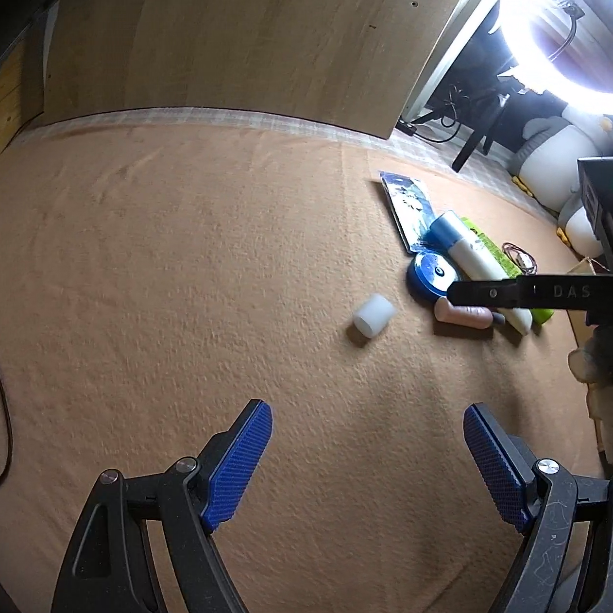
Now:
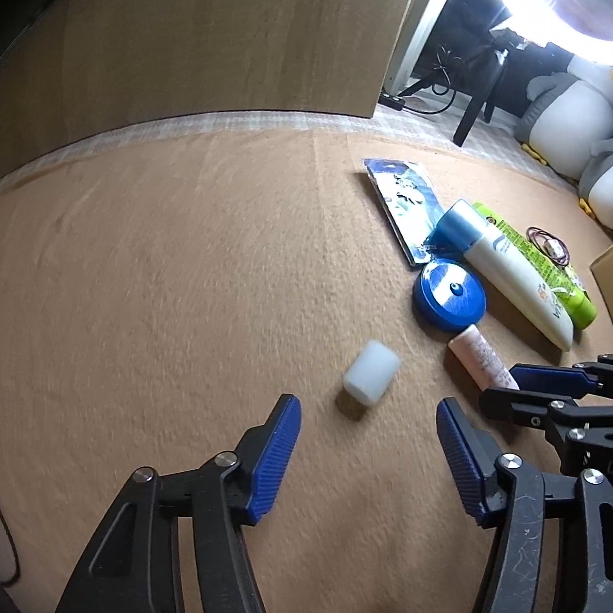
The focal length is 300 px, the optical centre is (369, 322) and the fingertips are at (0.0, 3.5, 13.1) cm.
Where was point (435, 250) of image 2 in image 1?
[427, 245]
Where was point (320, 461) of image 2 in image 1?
[331, 372]
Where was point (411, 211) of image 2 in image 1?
[411, 215]
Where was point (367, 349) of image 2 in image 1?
[372, 300]
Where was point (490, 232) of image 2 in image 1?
[470, 236]
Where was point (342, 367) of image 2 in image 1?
[352, 310]
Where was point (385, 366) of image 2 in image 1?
[384, 311]
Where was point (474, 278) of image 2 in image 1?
[454, 268]
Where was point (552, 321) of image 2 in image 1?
[514, 310]
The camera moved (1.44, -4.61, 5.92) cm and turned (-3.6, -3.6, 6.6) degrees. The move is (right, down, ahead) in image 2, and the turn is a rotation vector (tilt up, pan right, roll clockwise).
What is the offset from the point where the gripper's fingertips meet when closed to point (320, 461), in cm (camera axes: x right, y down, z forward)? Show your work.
Same point in image 1: (331, 372)
Lens distortion: too large to triangulate
Estimated depth ≈ 13.4 cm
Right of the camera ≈ -2.4 cm
Down from the camera ≈ 6.8 cm
From the fingertips = (right, down, depth) − fingertips = (-2.4, 6.8, 13.4) − (0.0, 3.5, 13.1) = (-2.4, 3.3, 0.3) cm
Between the fingers? no
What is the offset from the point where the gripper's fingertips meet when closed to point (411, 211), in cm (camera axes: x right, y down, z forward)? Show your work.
Same point in image 1: (411, 215)
Lens distortion: too large to triangulate
Estimated depth ≈ 21.7 cm
Right of the camera ≈ 3.2 cm
Down from the camera ≈ -8.5 cm
From the fingertips = (right, down, depth) − fingertips = (3.2, -8.5, 21.7) − (0.0, 3.5, 13.1) = (3.2, -12.0, 8.6) cm
Between the fingers? no
